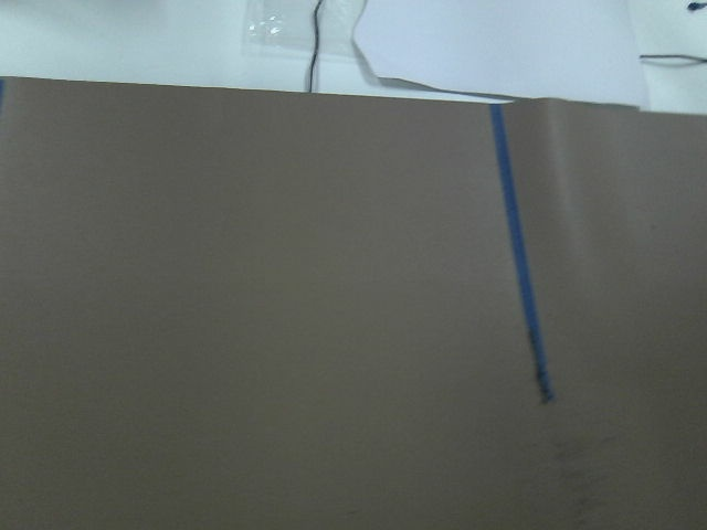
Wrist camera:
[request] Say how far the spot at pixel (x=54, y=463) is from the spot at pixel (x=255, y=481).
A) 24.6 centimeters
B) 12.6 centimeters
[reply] B) 12.6 centimeters
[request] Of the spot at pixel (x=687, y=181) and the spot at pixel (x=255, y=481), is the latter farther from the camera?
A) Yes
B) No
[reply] B) No
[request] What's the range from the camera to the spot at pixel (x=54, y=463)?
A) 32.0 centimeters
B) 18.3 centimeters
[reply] A) 32.0 centimeters
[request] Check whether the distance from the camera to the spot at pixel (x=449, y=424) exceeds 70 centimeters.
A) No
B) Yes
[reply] A) No
